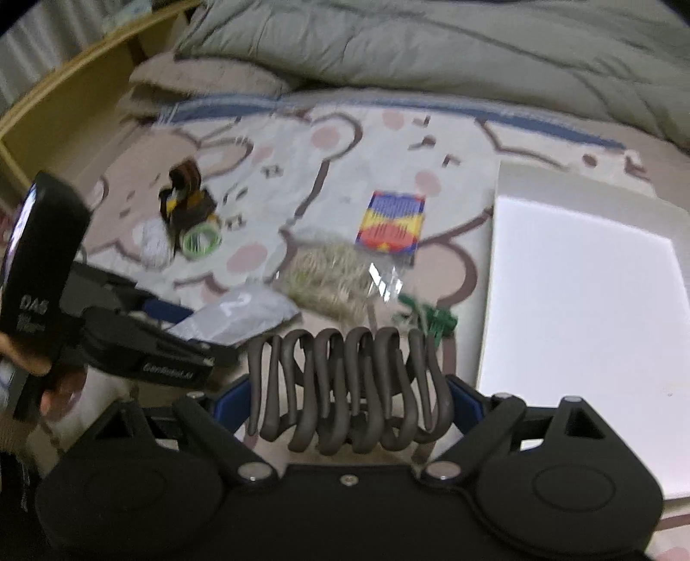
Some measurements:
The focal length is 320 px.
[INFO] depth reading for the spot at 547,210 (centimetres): 31.1
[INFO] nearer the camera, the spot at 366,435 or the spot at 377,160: spot at 366,435
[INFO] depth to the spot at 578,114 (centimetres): 43.3
